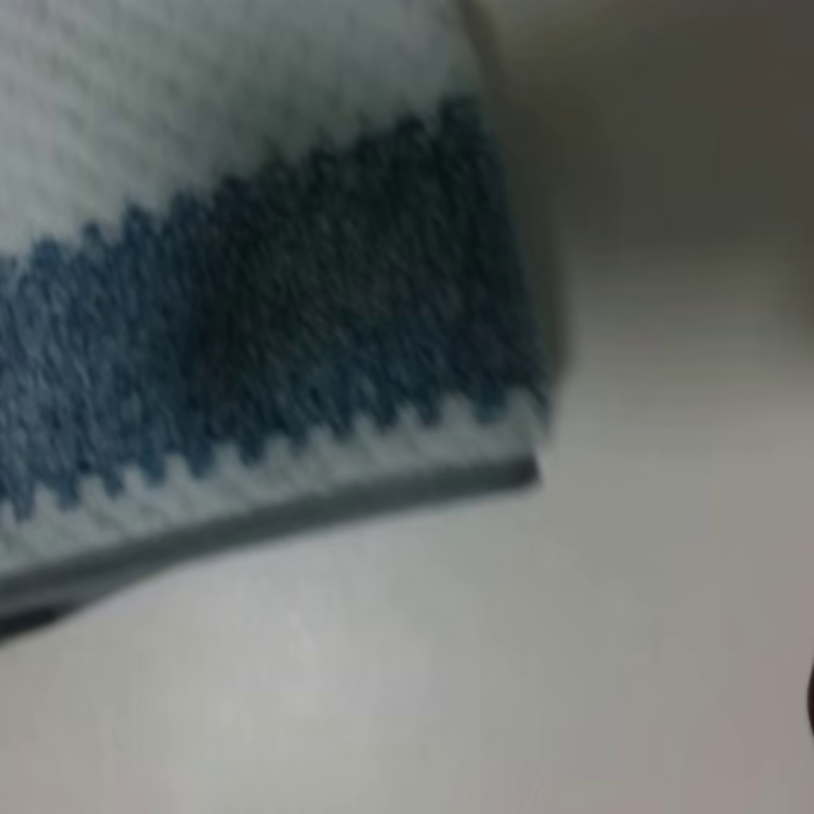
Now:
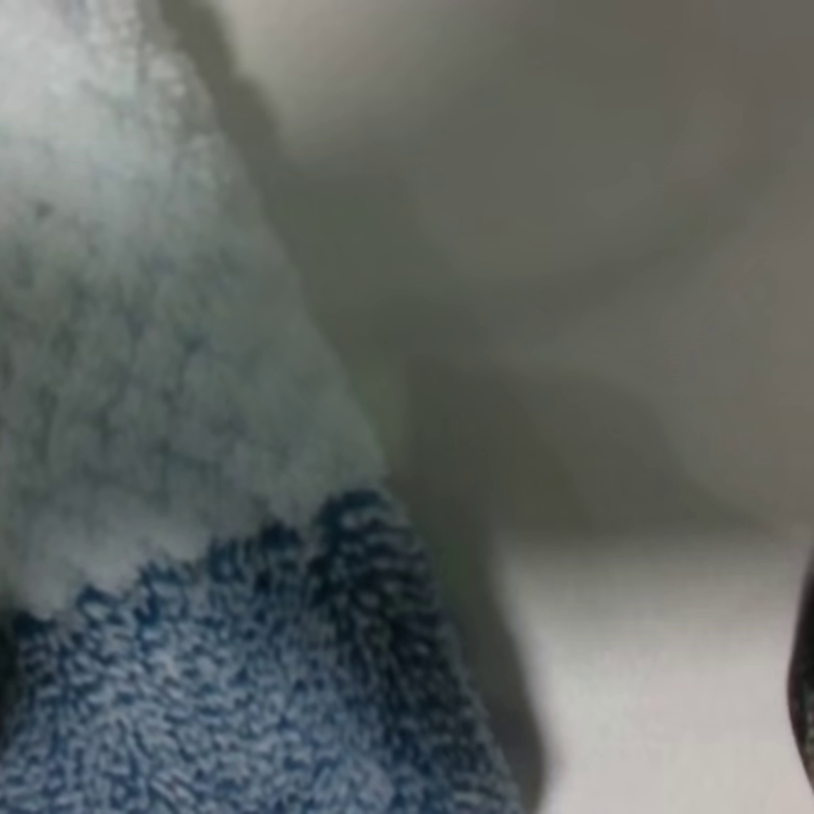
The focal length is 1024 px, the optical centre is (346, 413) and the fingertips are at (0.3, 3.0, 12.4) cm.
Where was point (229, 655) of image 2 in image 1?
[364, 220]
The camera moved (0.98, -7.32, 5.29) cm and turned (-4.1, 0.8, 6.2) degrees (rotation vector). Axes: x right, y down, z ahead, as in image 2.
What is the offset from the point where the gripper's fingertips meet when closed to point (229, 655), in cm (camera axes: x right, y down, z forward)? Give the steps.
Match in image 1: (364, 220)
Lens distortion: small
Corrected for the turn = (364, 220) rotated by (4.1, -0.8, -6.2) degrees = (325, 143)
Shift in y = 143 - 655 = -512 px
Pixels from centre = 143 - 413 = -270 px
Depth = (focal length * move down - pixels from centre * move ahead) / shift = (1024 * (-7.32) - (-270) * 5.29) / (-512) = (-7495.68 - (-1428.3)) / (-512) = -6067.38 / (-512) = 11.9 cm
Right of the camera = (x - centre x) * depth / focal length = (229 - 346) * 11.9 / 1024 = -1.4 cm
Down from the camera = (y - centre y) * depth / focal length = (655 - 413) * 11.9 / 1024 = 2.8 cm
From the fingertips = (right, down, depth) - fingertips = (-1.4, 2.8, 11.9) - (0.3, 3.0, 12.4) = (-1.7, -0.2, -0.5) cm
Is that point where the fingertips would close? yes
